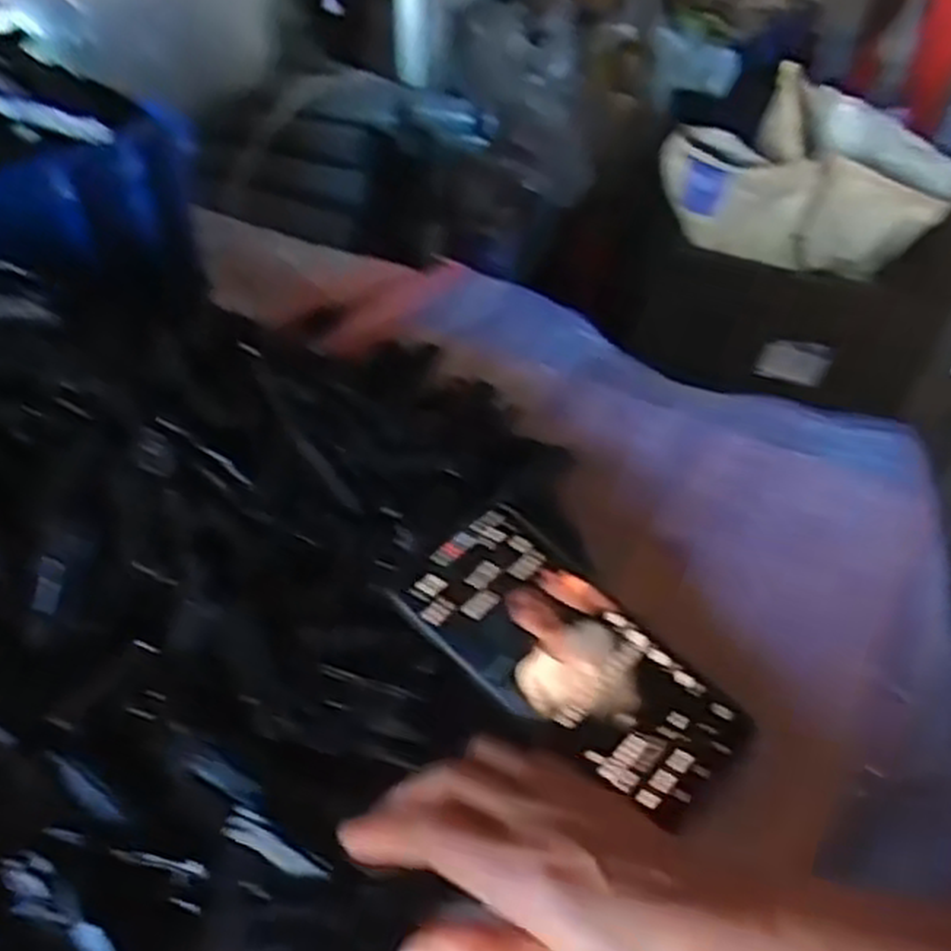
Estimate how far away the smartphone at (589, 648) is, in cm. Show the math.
Edges: (427, 551), (704, 801)
Actual size parallel to the image plane ≈ 16.8 cm
Size in pixels = sqrt((704 - 427)^2 + (801 - 551)^2) = 373 px
Focal length ≈ 900 px
Distance from the camera = focal length * actual size / size in pixels = 900 * 16.8 / 373 = 40.5 cm
